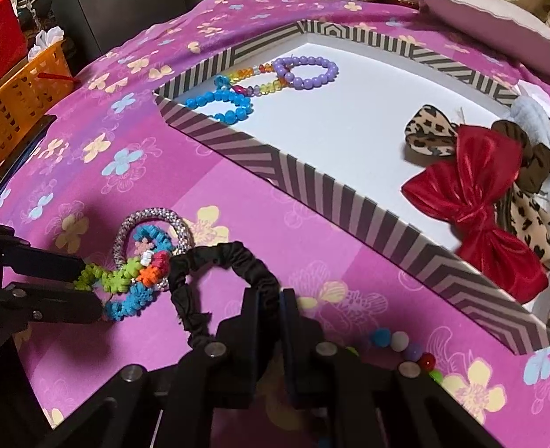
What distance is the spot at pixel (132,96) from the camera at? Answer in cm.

28.8 cm

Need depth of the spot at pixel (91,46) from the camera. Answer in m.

0.824 m

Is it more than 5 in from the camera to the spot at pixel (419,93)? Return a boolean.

true

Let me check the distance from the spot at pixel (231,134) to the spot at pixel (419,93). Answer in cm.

19.5 cm

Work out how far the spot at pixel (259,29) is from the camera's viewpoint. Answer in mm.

328 mm

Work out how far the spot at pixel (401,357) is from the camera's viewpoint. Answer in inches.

4.2 in

